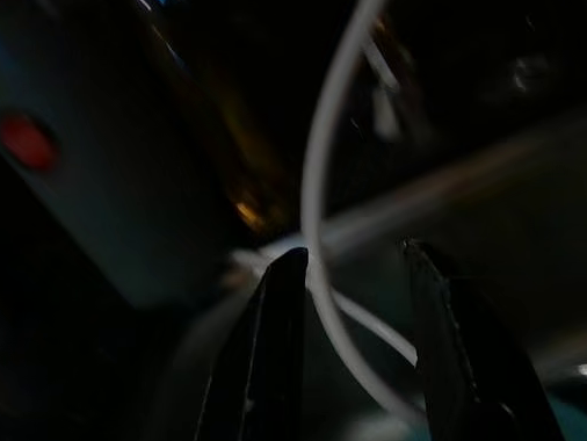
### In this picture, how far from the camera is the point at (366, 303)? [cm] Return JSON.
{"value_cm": 36.3}

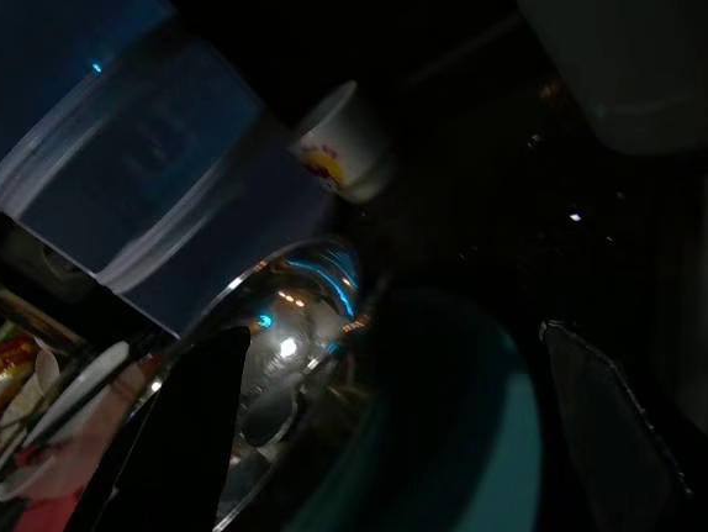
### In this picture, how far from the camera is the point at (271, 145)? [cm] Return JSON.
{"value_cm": 46.8}

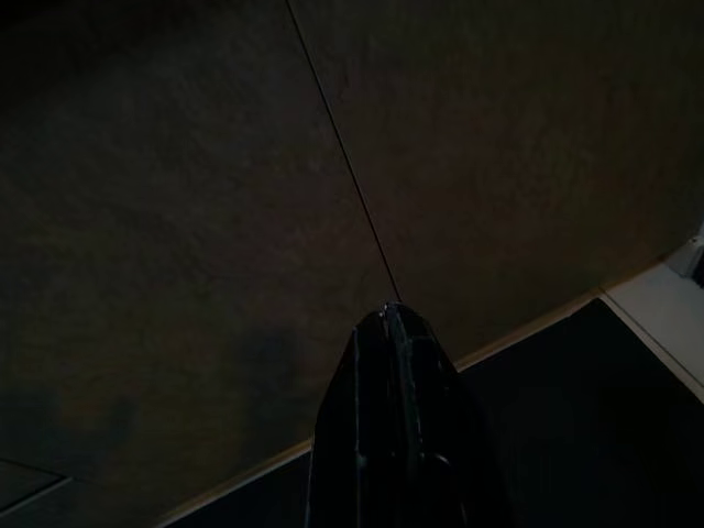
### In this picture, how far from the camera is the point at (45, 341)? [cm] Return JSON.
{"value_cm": 37.4}

